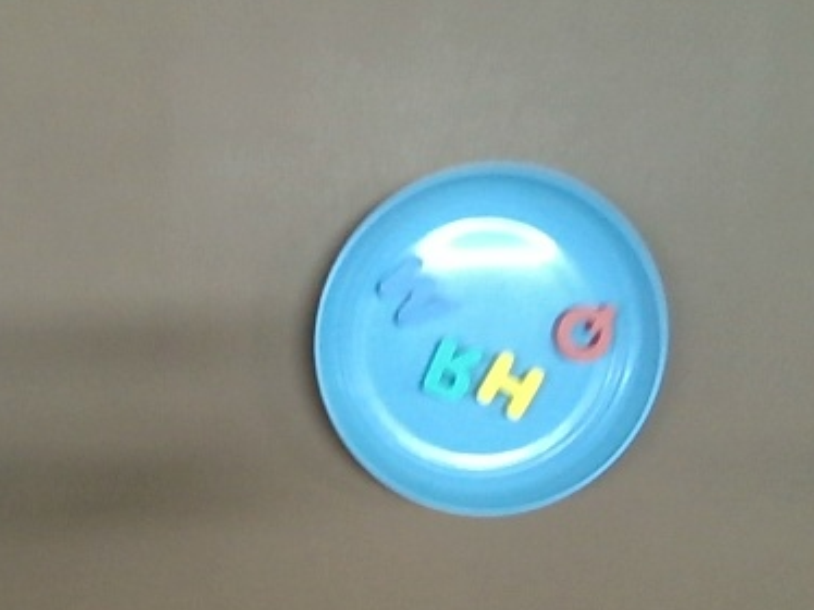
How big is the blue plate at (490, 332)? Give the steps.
True span ≈ 19.8 cm
Opposite edges: (314, 339), (667, 339)
Apparent span = 667 − 314 = 353 px
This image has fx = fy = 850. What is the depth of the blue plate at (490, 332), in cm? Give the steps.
Distance = focal length × true span ÷ apparent span = 850 × 19.8 ÷ 353 = 47.7 cm
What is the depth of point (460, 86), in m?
0.475
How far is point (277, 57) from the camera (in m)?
0.473
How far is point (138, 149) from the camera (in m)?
0.480
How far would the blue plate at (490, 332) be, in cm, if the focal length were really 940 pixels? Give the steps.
Distance = focal length × true span ÷ apparent span = 940 × 19.8 ÷ 353 = 52.7 cm
